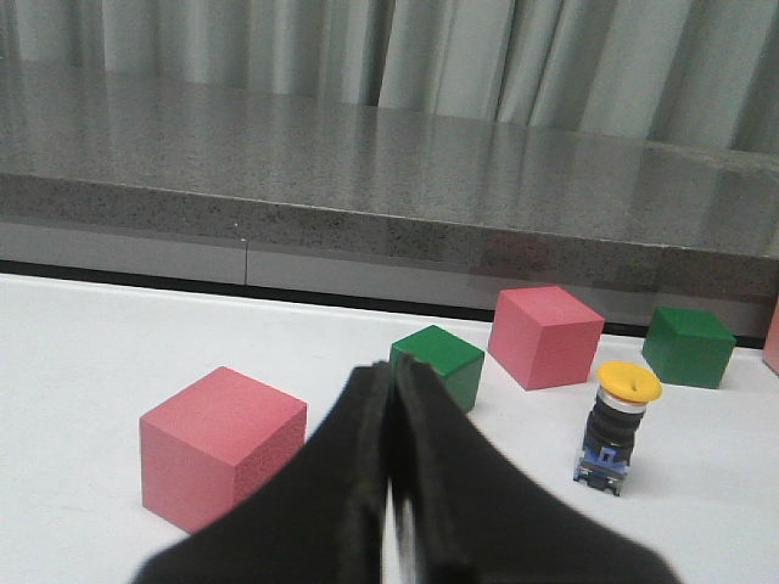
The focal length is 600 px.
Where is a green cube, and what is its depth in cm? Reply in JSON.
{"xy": [688, 346], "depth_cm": 49.5}
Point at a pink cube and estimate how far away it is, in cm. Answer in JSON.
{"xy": [214, 441], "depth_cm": 29.5}
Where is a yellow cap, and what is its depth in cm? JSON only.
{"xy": [628, 382], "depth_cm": 35.9}
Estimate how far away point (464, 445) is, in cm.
8.4
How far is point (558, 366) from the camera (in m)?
0.47
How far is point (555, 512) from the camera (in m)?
0.07
